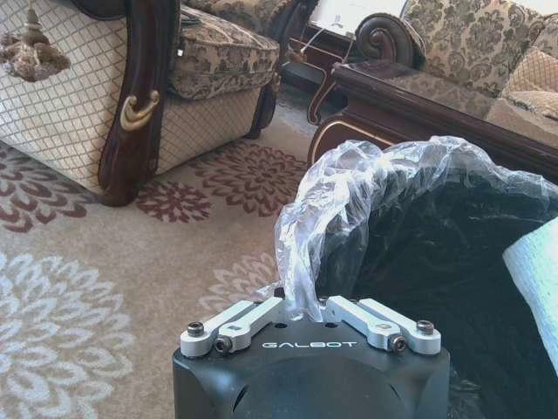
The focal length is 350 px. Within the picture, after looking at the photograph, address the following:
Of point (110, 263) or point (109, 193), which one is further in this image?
point (109, 193)

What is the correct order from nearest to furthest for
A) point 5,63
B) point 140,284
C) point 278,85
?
point 5,63
point 140,284
point 278,85

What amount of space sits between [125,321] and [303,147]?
1248 mm

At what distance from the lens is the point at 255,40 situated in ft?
3.562

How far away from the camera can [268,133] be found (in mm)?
1710

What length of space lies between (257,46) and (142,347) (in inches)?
35.95

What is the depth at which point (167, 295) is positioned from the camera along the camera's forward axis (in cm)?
72.4

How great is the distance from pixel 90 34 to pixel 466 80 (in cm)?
206.5

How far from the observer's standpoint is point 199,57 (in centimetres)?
85.9

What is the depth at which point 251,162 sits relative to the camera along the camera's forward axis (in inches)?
54.43

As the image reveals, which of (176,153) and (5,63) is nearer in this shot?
(5,63)

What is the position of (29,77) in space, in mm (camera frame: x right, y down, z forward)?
(-405, -221, 547)

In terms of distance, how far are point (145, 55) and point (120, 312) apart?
539mm

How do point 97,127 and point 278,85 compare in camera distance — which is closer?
point 97,127

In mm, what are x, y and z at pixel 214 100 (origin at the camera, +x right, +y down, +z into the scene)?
(-213, -363, 1094)

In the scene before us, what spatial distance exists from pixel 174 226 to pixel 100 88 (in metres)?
0.371

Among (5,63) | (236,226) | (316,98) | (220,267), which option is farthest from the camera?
(316,98)

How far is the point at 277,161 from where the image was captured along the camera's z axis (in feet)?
4.810

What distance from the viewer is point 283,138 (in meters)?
1.722

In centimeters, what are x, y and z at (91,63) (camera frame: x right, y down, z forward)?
(-40.2, -32.1, 72.2)

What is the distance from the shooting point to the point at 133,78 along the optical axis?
747mm

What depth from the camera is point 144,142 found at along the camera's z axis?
0.867 meters

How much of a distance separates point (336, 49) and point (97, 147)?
4.834 feet
